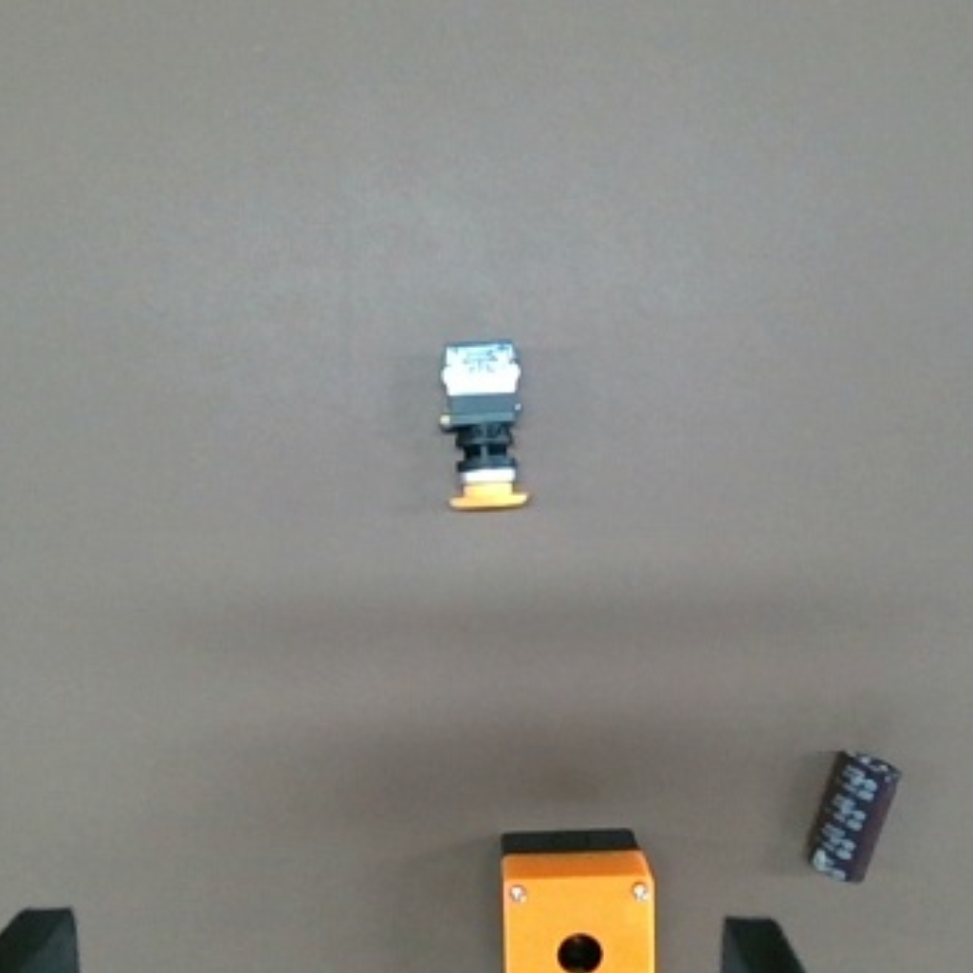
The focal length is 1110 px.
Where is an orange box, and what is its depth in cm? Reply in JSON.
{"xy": [578, 897], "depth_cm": 52.6}
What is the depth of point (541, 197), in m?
0.548
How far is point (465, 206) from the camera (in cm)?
54.9
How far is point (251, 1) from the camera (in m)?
0.537
